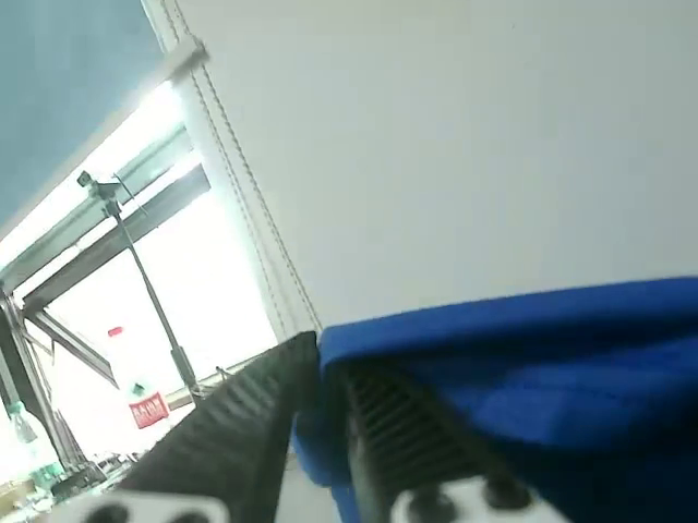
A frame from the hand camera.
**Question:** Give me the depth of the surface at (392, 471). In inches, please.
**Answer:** ~3.3in

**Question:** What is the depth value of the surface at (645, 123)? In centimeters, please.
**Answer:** ~48.9cm

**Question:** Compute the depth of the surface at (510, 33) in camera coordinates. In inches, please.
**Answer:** ~21.0in

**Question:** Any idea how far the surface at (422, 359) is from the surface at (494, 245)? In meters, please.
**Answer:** ~0.465m

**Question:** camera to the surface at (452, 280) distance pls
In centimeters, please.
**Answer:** ~59.3cm

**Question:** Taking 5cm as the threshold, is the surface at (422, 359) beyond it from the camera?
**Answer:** yes

